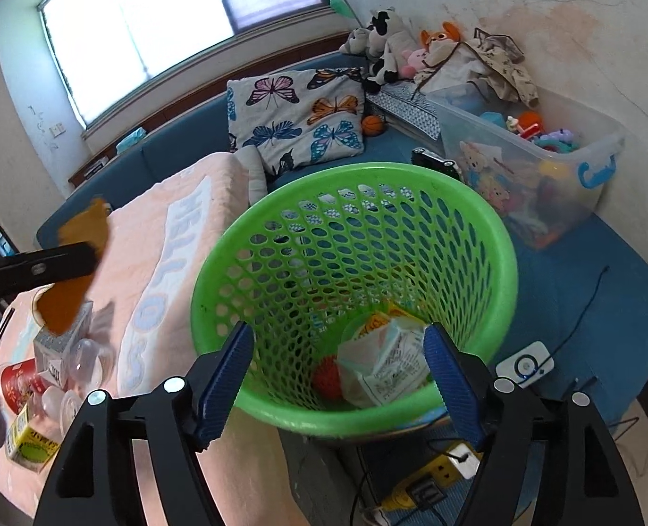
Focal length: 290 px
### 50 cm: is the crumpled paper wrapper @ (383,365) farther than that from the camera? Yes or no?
No

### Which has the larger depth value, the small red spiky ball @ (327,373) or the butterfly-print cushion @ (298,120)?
butterfly-print cushion

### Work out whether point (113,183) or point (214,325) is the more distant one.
point (113,183)

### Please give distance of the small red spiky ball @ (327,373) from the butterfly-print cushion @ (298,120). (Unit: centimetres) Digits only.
99.4

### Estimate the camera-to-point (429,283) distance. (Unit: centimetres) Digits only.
34.9

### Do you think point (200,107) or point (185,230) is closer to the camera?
point (185,230)

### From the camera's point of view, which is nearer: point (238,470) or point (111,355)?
point (238,470)

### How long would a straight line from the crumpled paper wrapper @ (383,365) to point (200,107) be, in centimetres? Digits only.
131.1

